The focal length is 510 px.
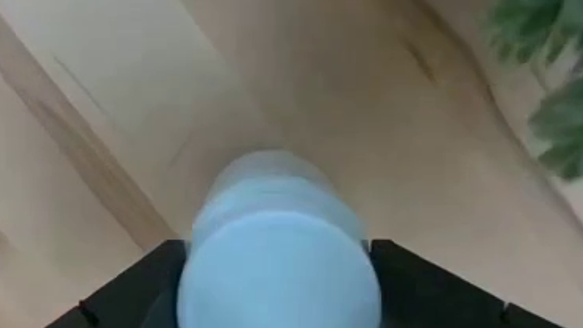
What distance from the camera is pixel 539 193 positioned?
0.170m

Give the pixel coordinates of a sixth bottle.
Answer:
(279, 292)

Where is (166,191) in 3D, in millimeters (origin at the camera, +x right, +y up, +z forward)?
(-41, -9, 163)

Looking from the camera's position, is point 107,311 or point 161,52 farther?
point 161,52

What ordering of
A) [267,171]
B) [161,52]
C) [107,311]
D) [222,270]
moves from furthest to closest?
[161,52] > [267,171] > [222,270] > [107,311]

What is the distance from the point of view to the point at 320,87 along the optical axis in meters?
0.162

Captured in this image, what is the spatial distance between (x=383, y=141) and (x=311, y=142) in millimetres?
23

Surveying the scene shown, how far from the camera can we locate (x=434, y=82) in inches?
6.45

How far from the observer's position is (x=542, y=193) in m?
0.170

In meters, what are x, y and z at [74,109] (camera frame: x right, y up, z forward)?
(-0.069, 0.017, 0.157)

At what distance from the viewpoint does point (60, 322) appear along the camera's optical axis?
6.8 centimetres

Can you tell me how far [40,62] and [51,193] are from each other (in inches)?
1.65

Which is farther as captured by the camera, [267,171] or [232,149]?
[232,149]

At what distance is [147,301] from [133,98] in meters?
0.096

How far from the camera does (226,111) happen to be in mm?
161

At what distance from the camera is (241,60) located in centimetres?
15.9

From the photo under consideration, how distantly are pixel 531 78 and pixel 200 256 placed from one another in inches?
4.82

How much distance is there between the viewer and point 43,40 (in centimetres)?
15.4
